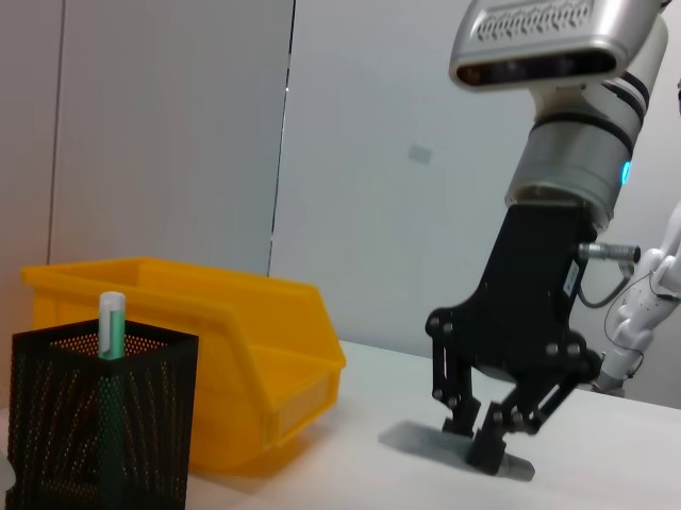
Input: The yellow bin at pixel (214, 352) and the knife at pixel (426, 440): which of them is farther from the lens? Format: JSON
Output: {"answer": "knife"}
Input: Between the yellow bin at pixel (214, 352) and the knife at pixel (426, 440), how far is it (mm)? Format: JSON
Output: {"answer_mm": 221}
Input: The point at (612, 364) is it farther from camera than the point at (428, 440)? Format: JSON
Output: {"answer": true}
